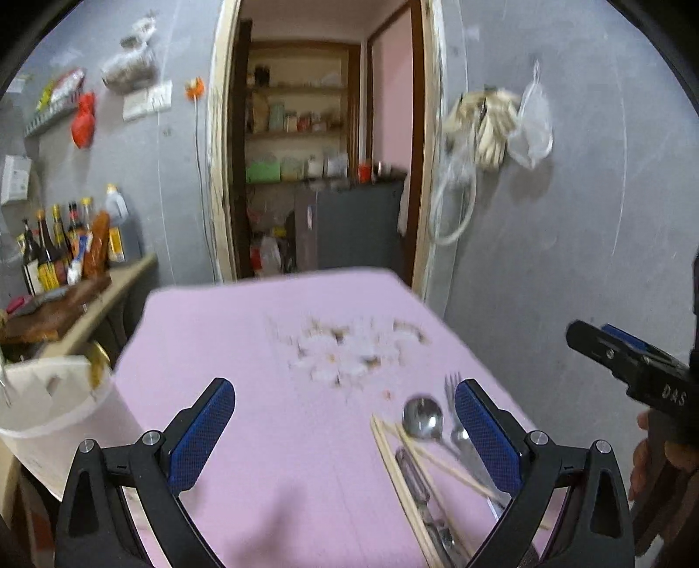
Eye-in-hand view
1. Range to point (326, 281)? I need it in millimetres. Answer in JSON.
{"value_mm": 506}
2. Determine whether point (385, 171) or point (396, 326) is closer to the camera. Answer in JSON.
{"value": "point (396, 326)"}
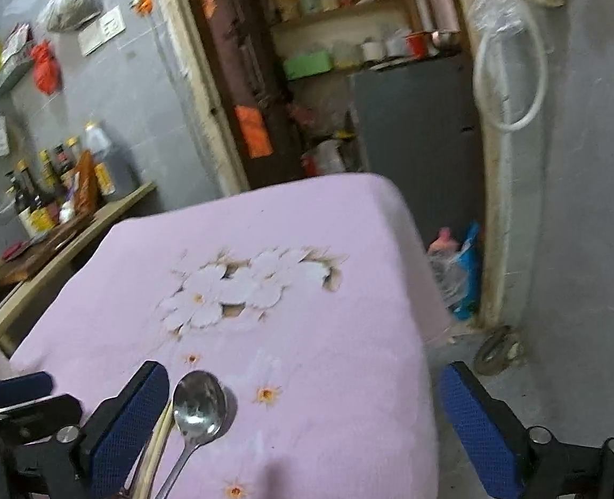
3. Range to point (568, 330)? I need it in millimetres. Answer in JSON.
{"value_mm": 582}
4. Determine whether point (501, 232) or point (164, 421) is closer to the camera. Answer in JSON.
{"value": "point (164, 421)"}
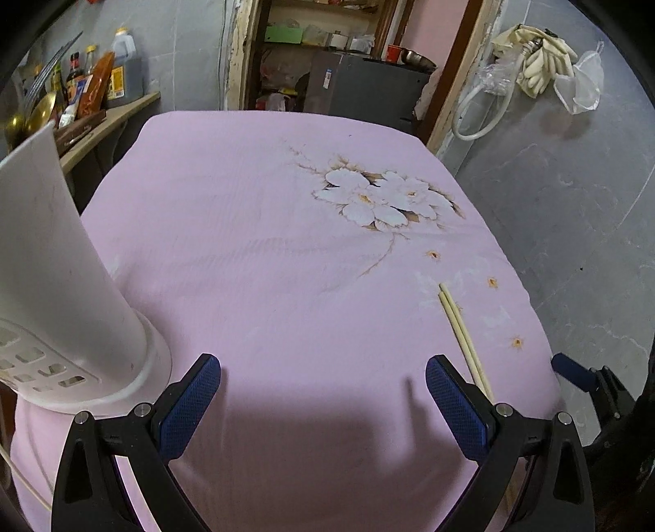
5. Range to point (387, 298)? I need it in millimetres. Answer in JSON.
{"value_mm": 171}
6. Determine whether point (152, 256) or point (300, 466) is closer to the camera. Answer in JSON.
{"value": "point (300, 466)"}
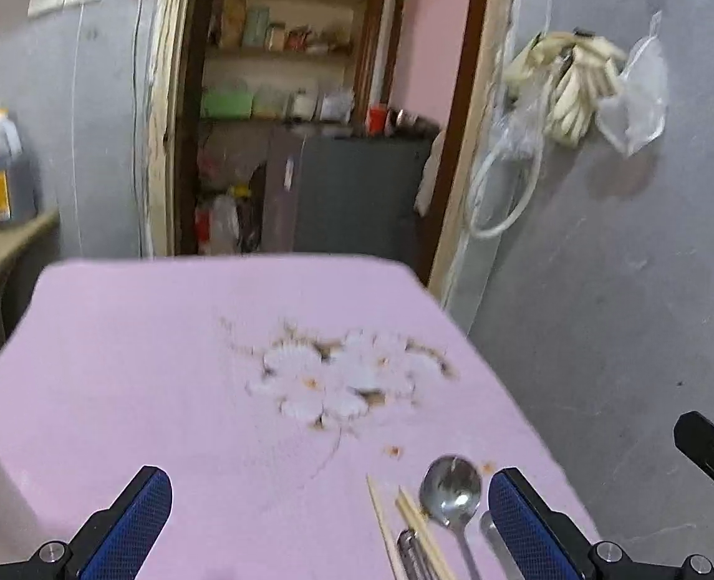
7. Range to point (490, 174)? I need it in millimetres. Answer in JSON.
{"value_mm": 874}
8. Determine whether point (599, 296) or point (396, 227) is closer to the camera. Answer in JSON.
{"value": "point (599, 296)"}
